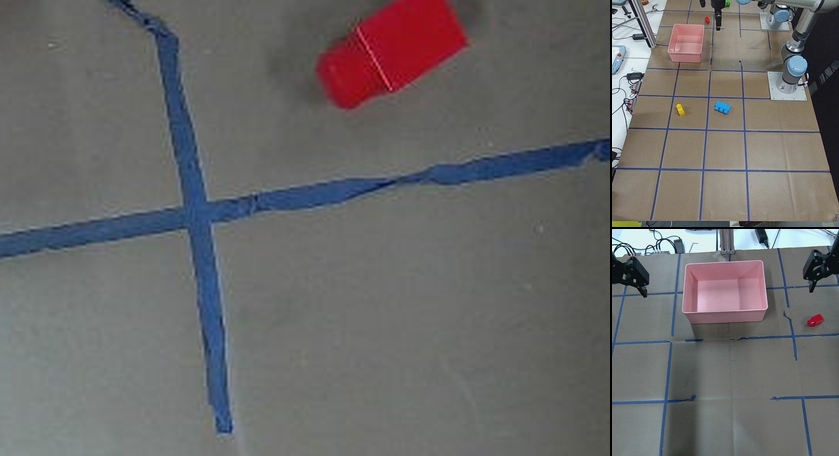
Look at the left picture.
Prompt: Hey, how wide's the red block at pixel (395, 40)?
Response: 3.3 centimeters

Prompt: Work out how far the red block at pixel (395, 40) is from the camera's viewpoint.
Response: 43.7 centimeters

